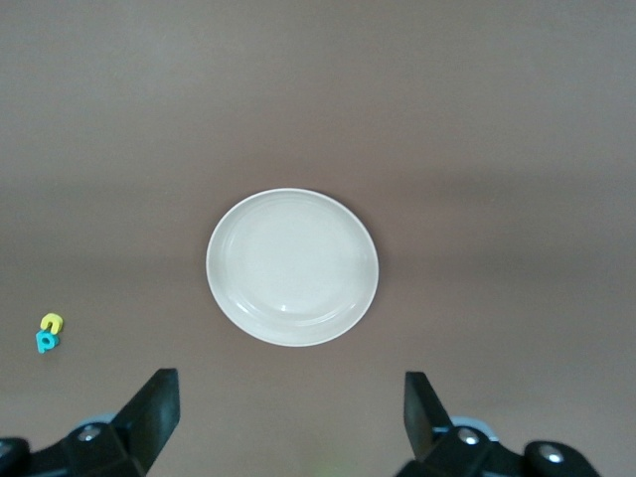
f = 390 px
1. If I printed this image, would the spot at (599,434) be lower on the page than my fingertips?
Yes
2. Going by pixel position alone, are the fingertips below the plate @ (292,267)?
Yes
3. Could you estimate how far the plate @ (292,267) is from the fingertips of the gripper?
Approximately 11.8 in
